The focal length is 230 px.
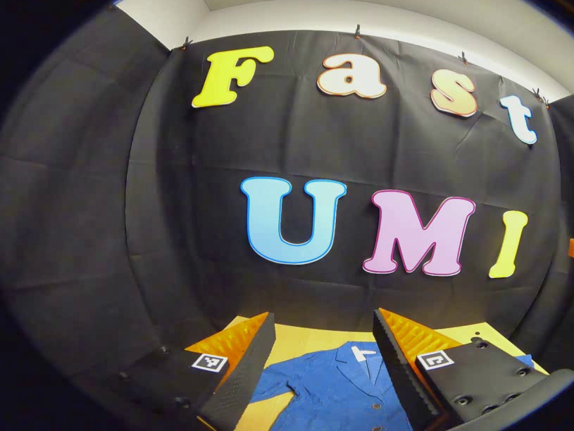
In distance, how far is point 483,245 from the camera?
0.503m

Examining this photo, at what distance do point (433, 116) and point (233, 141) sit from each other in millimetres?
653

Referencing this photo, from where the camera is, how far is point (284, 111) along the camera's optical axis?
2.095ft

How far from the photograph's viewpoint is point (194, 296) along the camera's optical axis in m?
0.851

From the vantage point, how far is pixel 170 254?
808 millimetres

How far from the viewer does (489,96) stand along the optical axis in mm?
409

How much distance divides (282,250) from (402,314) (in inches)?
19.99

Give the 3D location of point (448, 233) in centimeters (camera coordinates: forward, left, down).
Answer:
(55.9, -48.9, 6.5)

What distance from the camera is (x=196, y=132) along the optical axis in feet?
2.349

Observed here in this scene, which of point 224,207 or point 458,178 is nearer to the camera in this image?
point 458,178

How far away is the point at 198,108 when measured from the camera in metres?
0.703

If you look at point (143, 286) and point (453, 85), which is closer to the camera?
point (453, 85)

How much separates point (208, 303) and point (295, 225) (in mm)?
536

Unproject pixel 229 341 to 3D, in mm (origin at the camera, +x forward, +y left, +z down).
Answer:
(98, 32, 73)

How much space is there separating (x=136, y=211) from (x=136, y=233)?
3.46 inches

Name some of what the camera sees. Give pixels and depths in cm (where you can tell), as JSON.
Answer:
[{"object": "black cloth wall", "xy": [363, 168], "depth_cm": 62.8}, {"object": "light wooden table", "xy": [307, 335]}, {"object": "blue button-up garment", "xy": [335, 398]}]

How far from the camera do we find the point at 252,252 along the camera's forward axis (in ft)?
2.474
